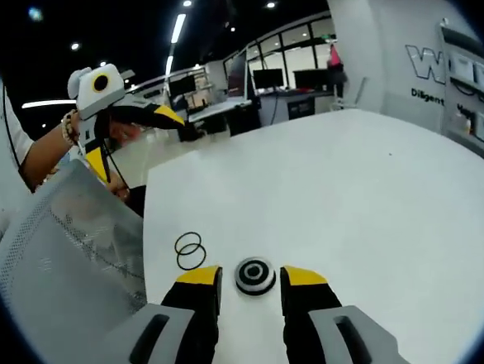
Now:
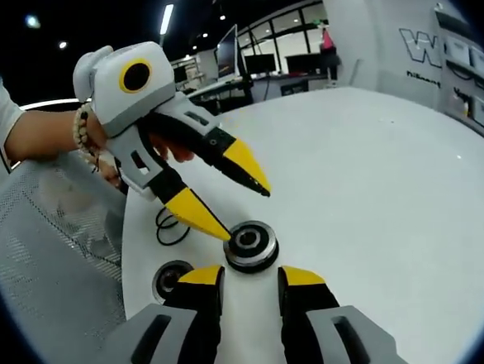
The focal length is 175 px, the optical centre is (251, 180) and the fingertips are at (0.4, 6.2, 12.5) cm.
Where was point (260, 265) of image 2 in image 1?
[262, 290]
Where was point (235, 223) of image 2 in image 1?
[243, 253]
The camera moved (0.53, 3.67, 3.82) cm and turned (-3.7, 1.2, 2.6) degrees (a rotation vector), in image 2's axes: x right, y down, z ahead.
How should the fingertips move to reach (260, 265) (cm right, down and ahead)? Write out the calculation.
In image 1: (262, 290)
Lens distortion: too large to triangulate
Depth by eye ≈ 11.4 cm
Right of the camera ≈ 0.6 cm
Down from the camera ≈ 6.0 cm
Offset = (right, down, depth) − fingertips = (0.6, 6.0, 11.4) − (0.4, 6.2, 12.5) = (0.2, -0.2, -1.1) cm
Between the fingers? yes
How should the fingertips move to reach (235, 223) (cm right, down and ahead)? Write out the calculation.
In image 1: (243, 253)
Lens distortion: too large to triangulate
Depth by eye ≈ 16.8 cm
Right of the camera = (x − centre x) × depth / focal length = (235 − 251) × 16.8 / 175 = -1.5 cm
Down from the camera = (y − centre y) × depth / focal length = (223 − 180) × 16.8 / 175 = 4.1 cm
Offset = (right, down, depth) − fingertips = (-1.5, 4.1, 16.8) − (0.4, 6.2, 12.5) = (-1.9, -2.1, 4.3) cm
Between the fingers? no
